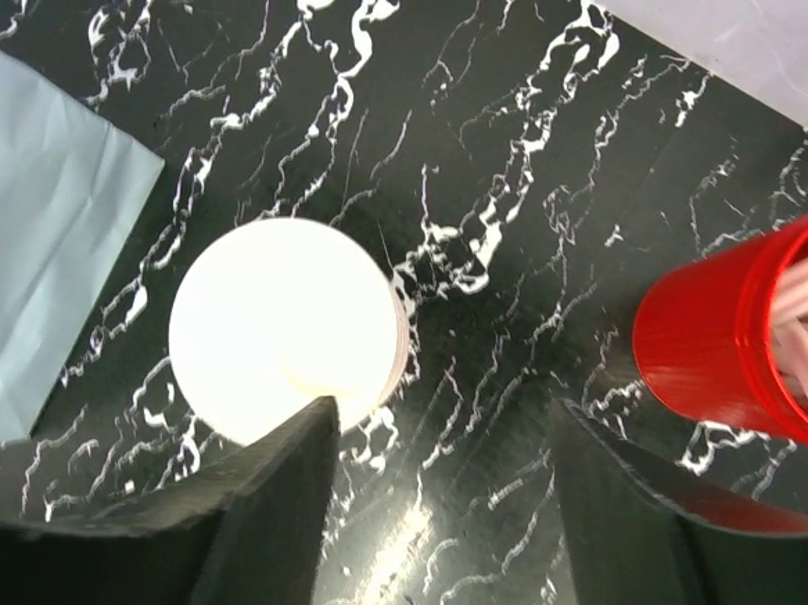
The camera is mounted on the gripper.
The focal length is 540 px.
(1) What distance is the red cup from the robot's fingertips?
Options: 40.9 cm | 16.7 cm | 26.1 cm
Solution: 16.7 cm
(2) Left or right of the gripper: the white paper bag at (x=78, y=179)?
Options: left | right
Solution: left
(3) Is the white paper bag still farther away than 10 cm along the line the tool tip is pointing?
Options: Yes | No
Solution: Yes
